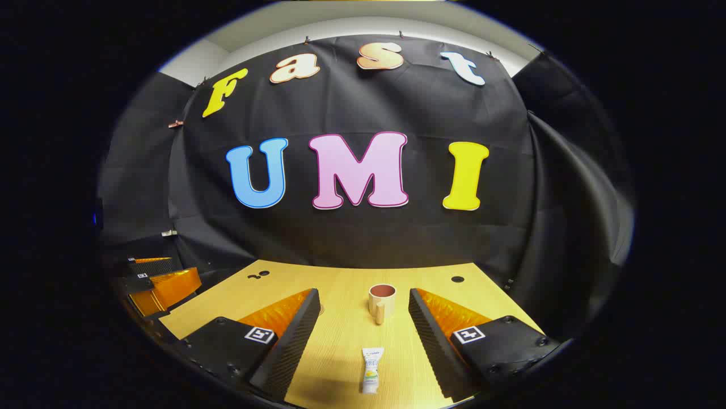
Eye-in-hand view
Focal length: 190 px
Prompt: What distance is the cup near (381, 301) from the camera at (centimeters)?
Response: About 41.4 centimeters.

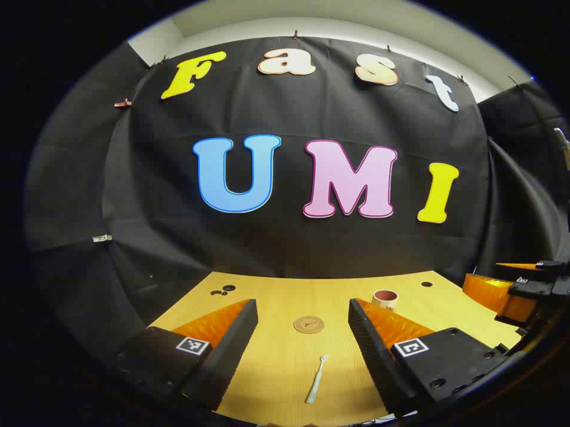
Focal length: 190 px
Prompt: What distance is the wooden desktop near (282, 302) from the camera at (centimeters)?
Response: About 55.6 centimeters.

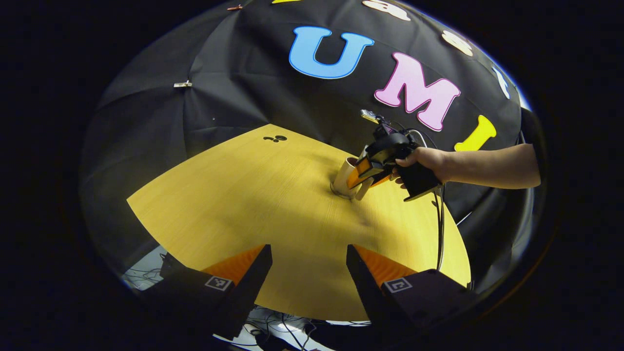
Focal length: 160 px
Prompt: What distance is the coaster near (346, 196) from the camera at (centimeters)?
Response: About 42.7 centimeters.

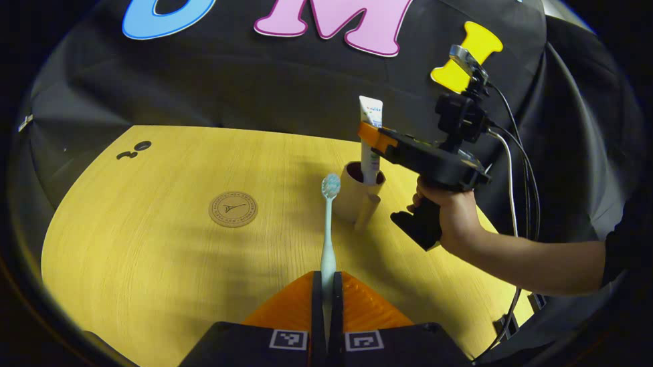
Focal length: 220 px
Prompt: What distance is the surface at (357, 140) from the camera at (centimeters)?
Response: About 64.3 centimeters.

